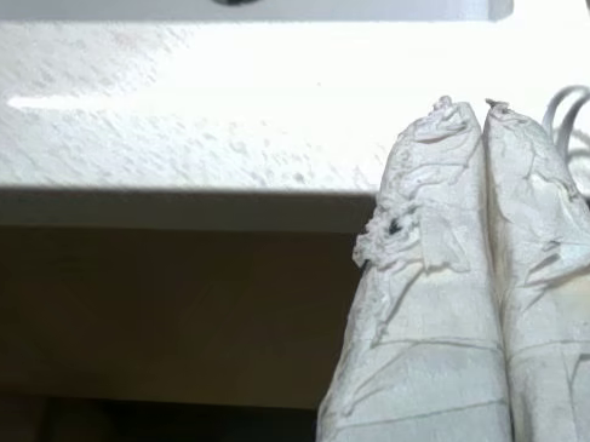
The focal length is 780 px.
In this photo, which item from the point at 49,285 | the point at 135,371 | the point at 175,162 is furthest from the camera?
the point at 135,371

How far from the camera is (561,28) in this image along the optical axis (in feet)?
1.371

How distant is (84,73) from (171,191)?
0.102 m

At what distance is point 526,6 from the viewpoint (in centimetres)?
43.2

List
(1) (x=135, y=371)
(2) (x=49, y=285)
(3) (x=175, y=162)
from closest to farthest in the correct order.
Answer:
(3) (x=175, y=162) → (2) (x=49, y=285) → (1) (x=135, y=371)

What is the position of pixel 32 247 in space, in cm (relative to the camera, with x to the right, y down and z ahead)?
(-15.6, 1.5, 50.5)

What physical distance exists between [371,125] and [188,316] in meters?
0.231

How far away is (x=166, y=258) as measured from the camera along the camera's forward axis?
0.494 meters

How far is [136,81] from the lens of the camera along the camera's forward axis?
441 mm

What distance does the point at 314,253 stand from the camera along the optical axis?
46.3cm

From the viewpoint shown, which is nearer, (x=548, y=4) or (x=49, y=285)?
(x=548, y=4)

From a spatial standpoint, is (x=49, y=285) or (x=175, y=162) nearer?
(x=175, y=162)

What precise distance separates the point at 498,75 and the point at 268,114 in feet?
0.408

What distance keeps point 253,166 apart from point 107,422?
631 millimetres

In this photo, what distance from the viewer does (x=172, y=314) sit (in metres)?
0.564

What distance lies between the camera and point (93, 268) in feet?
1.697

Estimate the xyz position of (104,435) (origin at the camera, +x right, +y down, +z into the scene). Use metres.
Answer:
(-0.208, 0.240, 0.934)

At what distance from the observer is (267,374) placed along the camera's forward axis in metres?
0.641

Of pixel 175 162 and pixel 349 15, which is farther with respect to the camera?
pixel 349 15

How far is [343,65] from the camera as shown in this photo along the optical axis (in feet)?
1.395

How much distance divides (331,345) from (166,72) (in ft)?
0.789

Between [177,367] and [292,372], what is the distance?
9.4 cm

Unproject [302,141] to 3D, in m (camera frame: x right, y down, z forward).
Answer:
(0.005, -0.041, 0.399)
